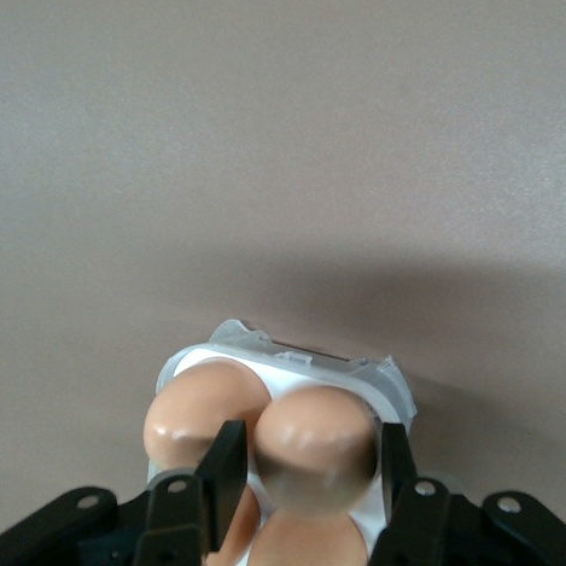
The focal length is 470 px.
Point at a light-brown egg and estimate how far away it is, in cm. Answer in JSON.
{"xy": [291, 541], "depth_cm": 15.4}
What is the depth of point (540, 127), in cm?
17.3
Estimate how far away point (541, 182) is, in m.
0.174
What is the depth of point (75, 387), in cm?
24.6
